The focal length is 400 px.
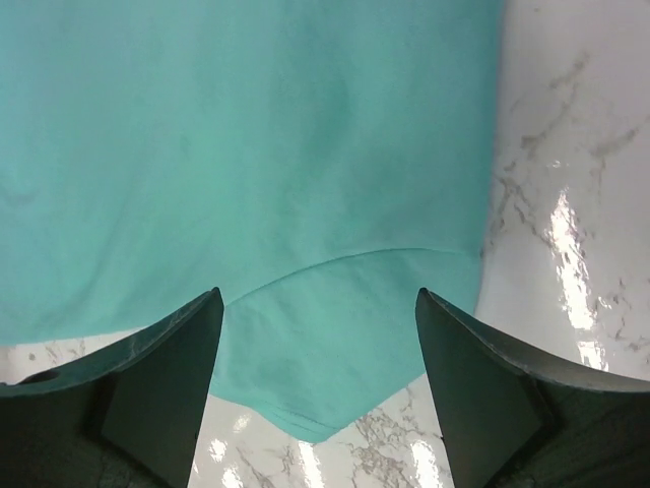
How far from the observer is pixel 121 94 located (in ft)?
0.837

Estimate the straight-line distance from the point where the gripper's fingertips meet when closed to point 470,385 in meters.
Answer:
0.066

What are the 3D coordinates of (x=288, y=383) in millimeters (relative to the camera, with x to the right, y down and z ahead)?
(-22, 90, 256)

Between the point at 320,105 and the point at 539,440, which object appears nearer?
the point at 539,440

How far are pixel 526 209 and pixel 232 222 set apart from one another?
162 mm

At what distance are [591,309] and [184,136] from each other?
236 mm

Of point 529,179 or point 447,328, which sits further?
point 529,179

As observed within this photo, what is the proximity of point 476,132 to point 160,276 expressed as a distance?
22.4 centimetres

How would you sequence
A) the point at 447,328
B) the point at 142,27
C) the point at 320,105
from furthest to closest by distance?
the point at 142,27, the point at 320,105, the point at 447,328

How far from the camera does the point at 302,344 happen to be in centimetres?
24.4

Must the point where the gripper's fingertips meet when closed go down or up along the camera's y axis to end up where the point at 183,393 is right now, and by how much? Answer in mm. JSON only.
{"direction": "down", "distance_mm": 20}

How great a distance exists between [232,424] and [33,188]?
24.6 cm

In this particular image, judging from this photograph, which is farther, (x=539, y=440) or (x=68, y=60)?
(x=68, y=60)

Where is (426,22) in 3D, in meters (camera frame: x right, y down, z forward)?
(0.046, -0.098, 0.174)

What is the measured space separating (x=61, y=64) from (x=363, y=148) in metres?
0.227

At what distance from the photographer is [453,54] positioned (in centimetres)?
17.3

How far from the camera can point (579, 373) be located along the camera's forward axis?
73mm

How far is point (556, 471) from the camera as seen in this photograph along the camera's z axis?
6.5cm

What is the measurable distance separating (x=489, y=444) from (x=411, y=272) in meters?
0.123

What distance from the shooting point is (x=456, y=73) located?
0.174 m

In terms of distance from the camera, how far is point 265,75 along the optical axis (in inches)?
8.35

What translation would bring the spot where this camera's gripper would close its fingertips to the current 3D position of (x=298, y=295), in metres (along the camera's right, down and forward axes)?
(-0.013, 0.009, 0.088)

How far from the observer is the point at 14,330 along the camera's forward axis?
0.384m

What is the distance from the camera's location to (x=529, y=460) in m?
0.069

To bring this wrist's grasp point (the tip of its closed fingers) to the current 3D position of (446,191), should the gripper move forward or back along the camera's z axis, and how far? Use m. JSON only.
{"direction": "forward", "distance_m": 0.039}

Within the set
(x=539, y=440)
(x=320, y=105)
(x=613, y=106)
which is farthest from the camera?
(x=320, y=105)

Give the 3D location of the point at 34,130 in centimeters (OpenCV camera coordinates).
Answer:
(-22.1, -8.7, 30.0)
